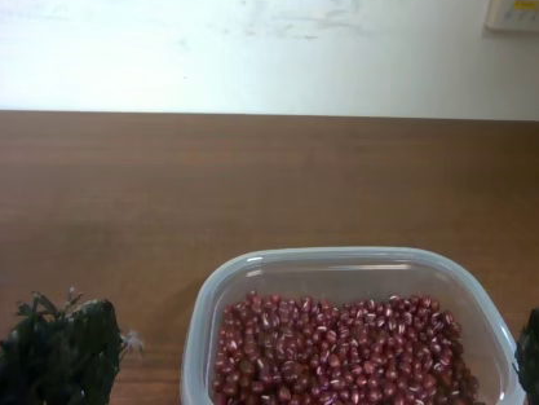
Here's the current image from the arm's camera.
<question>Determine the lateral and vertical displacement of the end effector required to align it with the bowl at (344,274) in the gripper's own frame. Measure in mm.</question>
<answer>right by 11 millimetres, then down by 95 millimetres</answer>
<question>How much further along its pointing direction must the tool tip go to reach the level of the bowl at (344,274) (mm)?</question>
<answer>roughly 138 millimetres</answer>
